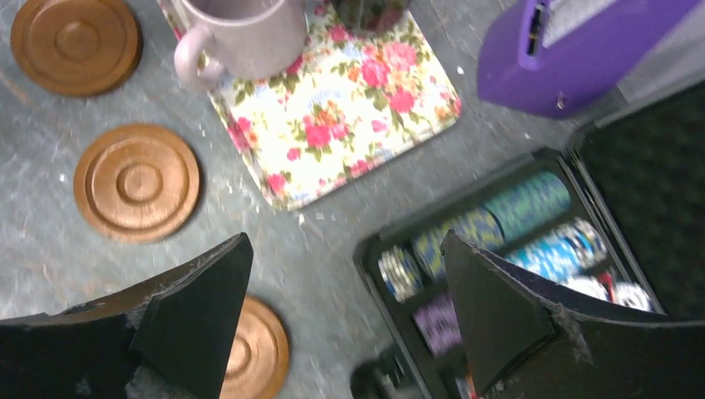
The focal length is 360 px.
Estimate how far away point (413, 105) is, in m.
0.363
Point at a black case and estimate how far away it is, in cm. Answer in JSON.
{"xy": [628, 165], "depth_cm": 31.1}
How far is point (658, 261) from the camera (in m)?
0.314
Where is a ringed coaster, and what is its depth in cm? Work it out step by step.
Pixel: (135, 178)
Opposite edges: (74, 183), (199, 183)
Apparent size = 199 - 74 = 125 px
True size ~ 10.9 cm
Distance from the camera = focal length * true size / apparent size = 360 * 10.9 / 125 = 31.4 cm
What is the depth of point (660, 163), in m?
0.298
